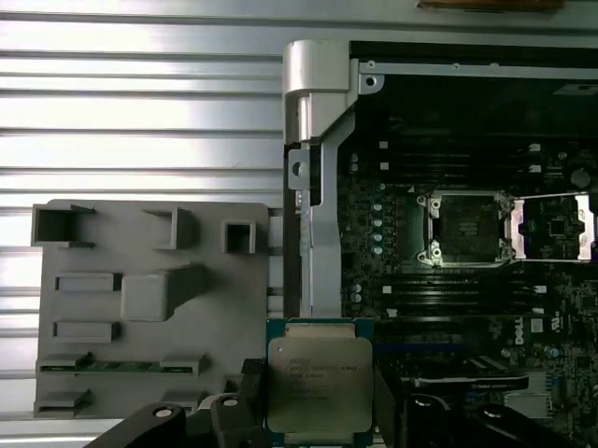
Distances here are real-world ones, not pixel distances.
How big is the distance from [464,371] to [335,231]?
18.2cm

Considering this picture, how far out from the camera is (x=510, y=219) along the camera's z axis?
35.6cm

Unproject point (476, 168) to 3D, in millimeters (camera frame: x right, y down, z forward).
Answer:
(176, -59, 364)

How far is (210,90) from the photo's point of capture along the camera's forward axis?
380mm

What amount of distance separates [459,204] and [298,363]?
0.275 meters

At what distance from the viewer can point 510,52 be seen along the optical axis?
21.4 cm

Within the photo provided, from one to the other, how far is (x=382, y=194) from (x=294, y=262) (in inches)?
4.24

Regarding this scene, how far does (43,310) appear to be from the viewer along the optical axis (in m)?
0.354

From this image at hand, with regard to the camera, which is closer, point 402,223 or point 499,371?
point 499,371

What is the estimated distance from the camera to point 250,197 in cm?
37.6

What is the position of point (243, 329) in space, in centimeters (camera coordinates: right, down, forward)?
(-5.3, 9.9, 36.3)

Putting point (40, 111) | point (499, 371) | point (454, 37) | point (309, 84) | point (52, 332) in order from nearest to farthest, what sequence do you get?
point (309, 84) → point (499, 371) → point (52, 332) → point (40, 111) → point (454, 37)

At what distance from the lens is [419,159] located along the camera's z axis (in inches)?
14.22

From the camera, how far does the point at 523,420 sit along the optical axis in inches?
4.00

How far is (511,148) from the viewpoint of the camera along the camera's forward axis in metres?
0.364

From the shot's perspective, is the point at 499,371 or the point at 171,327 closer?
the point at 499,371

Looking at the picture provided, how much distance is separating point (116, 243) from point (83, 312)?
0.239 feet

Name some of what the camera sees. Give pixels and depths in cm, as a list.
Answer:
- green memory stick (122,367): 34.4 cm
- case wall (318,187): 22.3 cm
- cpu (320,382): 14.9 cm
